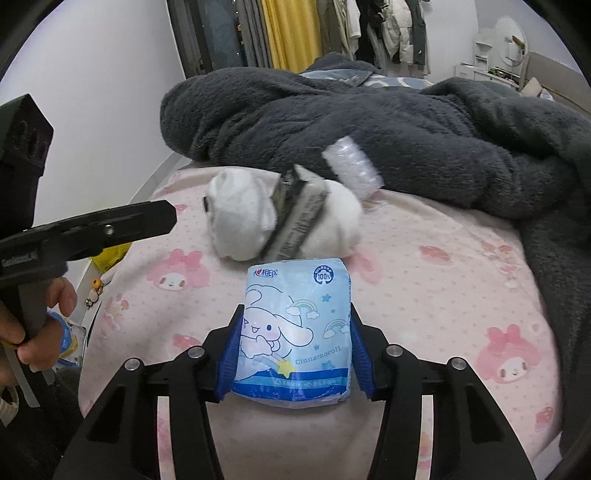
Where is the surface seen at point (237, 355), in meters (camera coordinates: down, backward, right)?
(0.048, -0.093, -0.026)

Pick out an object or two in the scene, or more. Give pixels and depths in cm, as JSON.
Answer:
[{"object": "blue tissue pack", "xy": [296, 332], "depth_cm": 9.8}]

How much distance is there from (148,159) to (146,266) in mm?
1564

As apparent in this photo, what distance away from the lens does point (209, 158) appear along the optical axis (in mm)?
305

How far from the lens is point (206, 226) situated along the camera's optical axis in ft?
0.724

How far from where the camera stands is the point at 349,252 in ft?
0.519

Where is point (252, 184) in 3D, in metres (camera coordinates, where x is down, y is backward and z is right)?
(-0.045, -0.152, -0.030)

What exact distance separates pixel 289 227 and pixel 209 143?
0.222 metres

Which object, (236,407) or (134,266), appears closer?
(236,407)

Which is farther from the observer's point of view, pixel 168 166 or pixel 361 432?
pixel 168 166

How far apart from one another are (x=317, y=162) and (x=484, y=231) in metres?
0.199

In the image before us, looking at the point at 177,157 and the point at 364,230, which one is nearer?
the point at 364,230

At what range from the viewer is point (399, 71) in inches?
56.23

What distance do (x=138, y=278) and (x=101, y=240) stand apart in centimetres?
13.0

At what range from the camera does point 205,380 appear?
6.4 centimetres

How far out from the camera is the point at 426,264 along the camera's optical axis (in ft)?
0.523

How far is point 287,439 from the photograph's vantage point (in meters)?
0.088

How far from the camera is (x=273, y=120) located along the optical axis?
0.854ft
